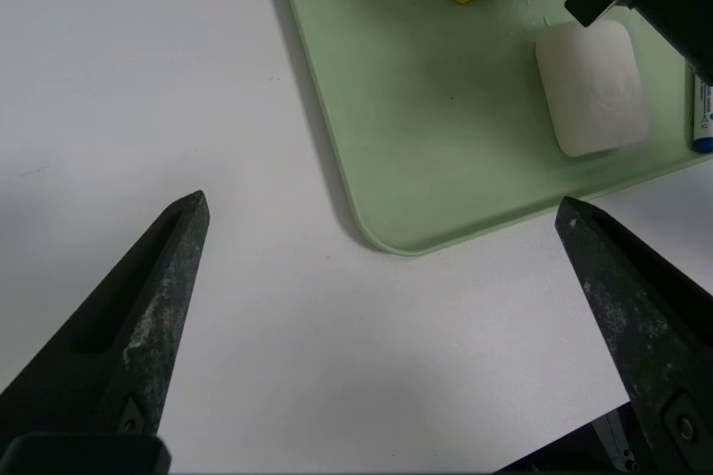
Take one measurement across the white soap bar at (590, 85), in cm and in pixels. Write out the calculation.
True size ≈ 6.6 cm
Opposite edges: (545, 97), (640, 73)
Size in the image = √((640 − 545)² + (97 − 73)²) = 98 px
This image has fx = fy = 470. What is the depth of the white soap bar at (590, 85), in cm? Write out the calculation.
Depth = focal length × true size / size in the image = 470 × 6.6 / 98 = 31.7 cm
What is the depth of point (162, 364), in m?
0.093
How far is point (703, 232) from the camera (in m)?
0.351
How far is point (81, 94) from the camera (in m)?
0.233
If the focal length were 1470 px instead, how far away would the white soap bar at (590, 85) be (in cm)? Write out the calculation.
Depth = focal length × true size / size in the image = 1470 × 6.6 / 98 = 99.0 cm
